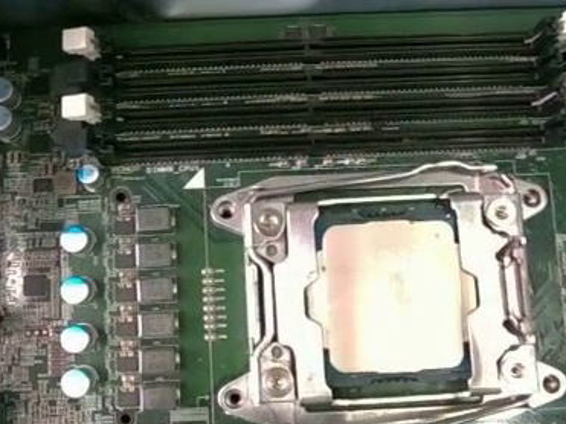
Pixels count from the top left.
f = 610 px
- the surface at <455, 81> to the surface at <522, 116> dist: 2 cm
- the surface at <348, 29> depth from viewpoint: 20 cm
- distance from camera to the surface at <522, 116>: 19 cm
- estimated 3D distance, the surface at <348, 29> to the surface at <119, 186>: 9 cm
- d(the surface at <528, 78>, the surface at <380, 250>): 7 cm
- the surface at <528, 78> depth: 19 cm
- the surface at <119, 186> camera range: 18 cm
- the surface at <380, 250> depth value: 18 cm
